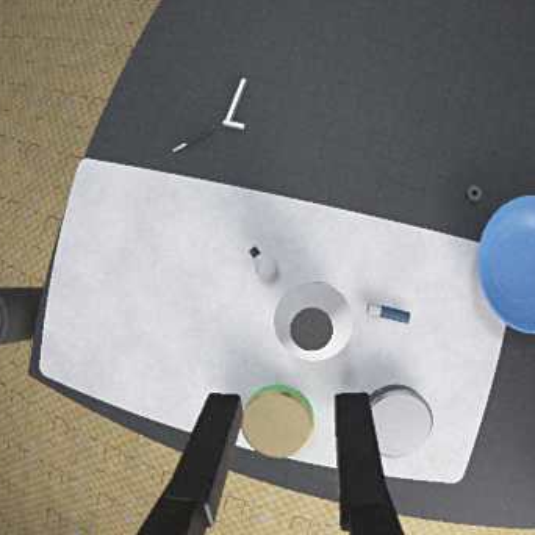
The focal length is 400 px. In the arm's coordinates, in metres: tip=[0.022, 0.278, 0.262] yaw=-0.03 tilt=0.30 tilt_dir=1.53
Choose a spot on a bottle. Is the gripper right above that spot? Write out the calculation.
Bottle: pixel (313, 321)
Where the gripper would land: (309, 328)
Error right in the picture ≈ 0.003 m
Error up in the picture ≈ 0.004 m
Picture right, in the arm's axes = (cos(yaw), sin(yaw)) = (cos(-0.03), sin(-0.03)) = (1.000, -0.030)
Picture up, in the arm's axes = (-sin(yaw), cos(yaw)) = (0.030, 1.000)
Move = error right · picture right + error up · picture up = 0.003 · (1.000, -0.030) + 0.004 · (0.030, 1.000) = (0.003, 0.004) m
Goal = tip + move = (0.022, 0.278) + (0.003, 0.004) = (0.025, 0.282) m
Distance to move = √(0.003² + 0.004²) = 0.005 m
Lined up (within 0.02 m)? 0.005 < 0.02, so yes
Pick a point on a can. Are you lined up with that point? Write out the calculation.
Can: pixel (277, 421)
Where the gripper would land: (309, 328)
Error right in the picture ≈ -0.044 m
Error up in the picture ≈ -0.126 m
Picture right, in the arm's axes = (cos(yaw), sin(yaw)) = (cos(-0.03), sin(-0.03)) = (1.000, -0.030)
Picture up, in the arm's axes = (-sin(yaw), cos(yaw)) = (0.030, 1.000)
Move = error right · picture right + error up · picture up = -0.044 · (1.000, -0.030) + (-0.126) · (0.030, 1.000) = (-0.048, -0.125) m
Goal = tip + move = (0.022, 0.278) + (-0.048, -0.125) = (-0.026, 0.153) m
Distance to move = √((-0.048)² + (-0.125)²) = 0.134 m
Lined up (within 0.02 m)? 0.134 ≥ 0.02, so no
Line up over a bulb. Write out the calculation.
Bulb: pixel (263, 263)
Where the gripper would land: (309, 328)
Error right in the picture ≈ -0.055 m
Error up in the picture ≈ 0.052 m
Picture right, in the arm's axes = (cos(yaw), sin(yaw)) = (cos(-0.03), sin(-0.03)) = (1.000, -0.030)
Picture up, in the arm's axes = (-sin(yaw), cos(yaw)) = (0.030, 1.000)
Move = error right · picture right + error up · picture up = -0.055 · (1.000, -0.030) + 0.052 · (0.030, 1.000) = (-0.053, 0.054) m
Goal = tip + move = (0.022, 0.278) + (-0.053, 0.054) = (-0.031, 0.332) m
Distance to move = √((-0.053)² + 0.054²) = 0.076 m
Lined up to begin with (within 0.02 m)? 0.076 ≥ 0.02, so no
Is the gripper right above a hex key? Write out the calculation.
Hex key: pixel (233, 108)
Where the gripper would land: (309, 328)
Error right in the picture ≈ -0.096 m
Error up in the picture ≈ 0.249 m
Picture right, in the arm's axes = (cos(yaw), sin(yaw)) = (cos(-0.03), sin(-0.03)) = (1.000, -0.030)
Picture up, in the arm's axes = (-sin(yaw), cos(yaw)) = (0.030, 1.000)
Move = error right · picture right + error up · picture up = -0.096 · (1.000, -0.030) + 0.249 · (0.030, 1.000) = (-0.089, 0.252) m
Goal = tip + move = (0.022, 0.278) + (-0.089, 0.252) = (-0.067, 0.530) m
Distance to move = √((-0.089)² + 0.252²) = 0.267 m
Lined up (within 0.02 m)? 0.267 ≥ 0.02, so no
